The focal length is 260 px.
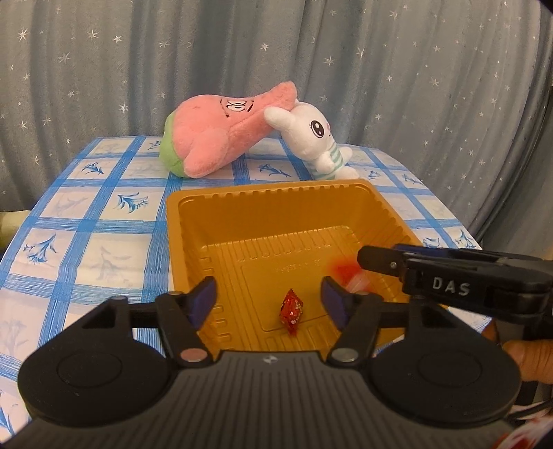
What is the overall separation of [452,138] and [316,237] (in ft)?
2.93

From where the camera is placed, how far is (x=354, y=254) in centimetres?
33.1

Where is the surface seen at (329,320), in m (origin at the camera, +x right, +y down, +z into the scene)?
(0.062, 0.107, 0.251)

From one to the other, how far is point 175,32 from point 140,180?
362 mm

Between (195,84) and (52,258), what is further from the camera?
(195,84)

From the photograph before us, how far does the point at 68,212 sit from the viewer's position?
304 millimetres

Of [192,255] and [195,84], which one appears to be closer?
[192,255]

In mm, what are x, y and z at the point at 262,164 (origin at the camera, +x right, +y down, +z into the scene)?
(-14, -106, 498)

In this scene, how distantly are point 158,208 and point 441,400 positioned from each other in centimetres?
37.3

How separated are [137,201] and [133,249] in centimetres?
9.9

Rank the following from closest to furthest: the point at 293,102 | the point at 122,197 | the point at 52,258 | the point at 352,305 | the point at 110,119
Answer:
1. the point at 352,305
2. the point at 52,258
3. the point at 122,197
4. the point at 293,102
5. the point at 110,119

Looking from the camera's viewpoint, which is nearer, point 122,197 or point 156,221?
point 156,221

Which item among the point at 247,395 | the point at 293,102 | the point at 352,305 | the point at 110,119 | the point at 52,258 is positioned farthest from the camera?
the point at 110,119

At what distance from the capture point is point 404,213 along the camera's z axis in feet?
1.44

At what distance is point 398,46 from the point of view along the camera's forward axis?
544 mm

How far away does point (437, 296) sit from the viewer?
11.0 cm

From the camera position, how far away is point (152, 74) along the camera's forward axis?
49.3cm

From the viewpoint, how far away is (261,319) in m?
0.24

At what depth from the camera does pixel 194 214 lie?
0.910ft

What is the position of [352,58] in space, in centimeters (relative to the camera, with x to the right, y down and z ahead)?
(19.8, -38.6, 51.2)

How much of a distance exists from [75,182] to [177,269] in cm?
33.7

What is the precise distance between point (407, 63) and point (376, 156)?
31.7 centimetres

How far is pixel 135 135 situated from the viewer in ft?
1.86
